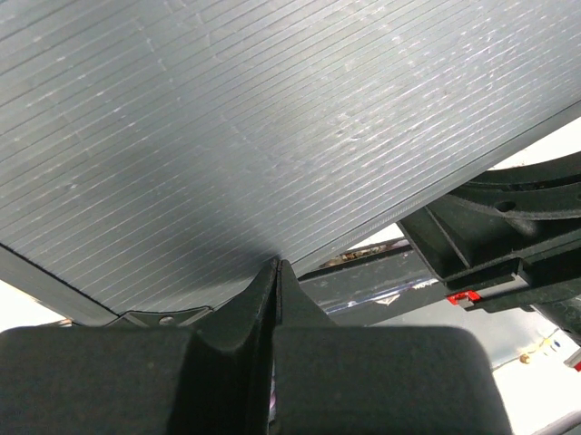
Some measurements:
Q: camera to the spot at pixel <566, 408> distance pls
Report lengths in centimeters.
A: 110.1
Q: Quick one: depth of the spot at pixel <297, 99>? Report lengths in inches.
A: 4.1
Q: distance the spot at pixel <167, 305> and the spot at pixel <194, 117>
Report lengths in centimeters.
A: 8.1
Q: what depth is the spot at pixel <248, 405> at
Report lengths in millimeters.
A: 62
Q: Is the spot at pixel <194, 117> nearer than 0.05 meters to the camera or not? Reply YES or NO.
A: NO
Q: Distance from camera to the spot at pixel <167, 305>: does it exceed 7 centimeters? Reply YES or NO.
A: YES
